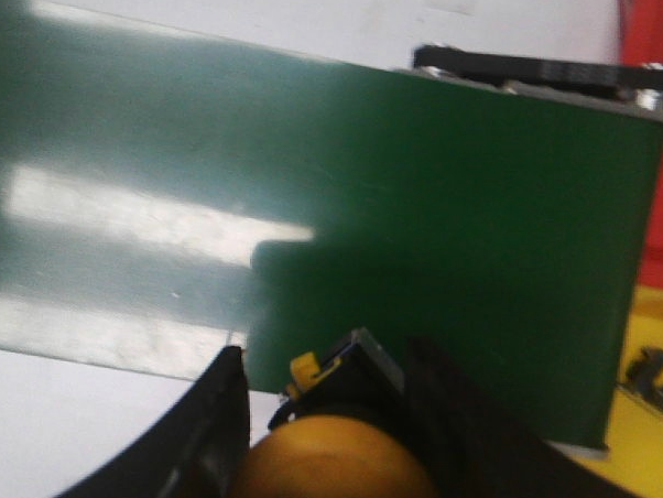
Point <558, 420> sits 23.7 centimeters from the camera.
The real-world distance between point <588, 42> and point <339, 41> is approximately 14.2 centimeters.
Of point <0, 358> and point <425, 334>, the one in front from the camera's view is point <425, 334>.
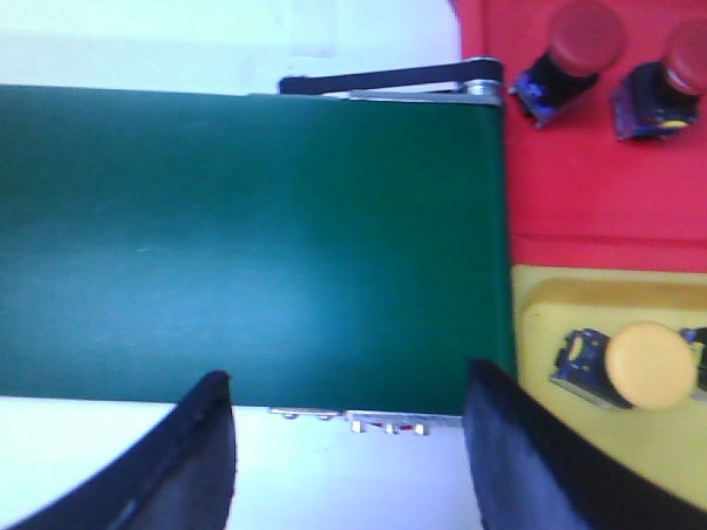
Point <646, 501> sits 6.8 centimeters from the camera.
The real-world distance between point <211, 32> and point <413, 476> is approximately 29.5 centimeters.
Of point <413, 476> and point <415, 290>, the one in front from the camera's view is point <415, 290>.
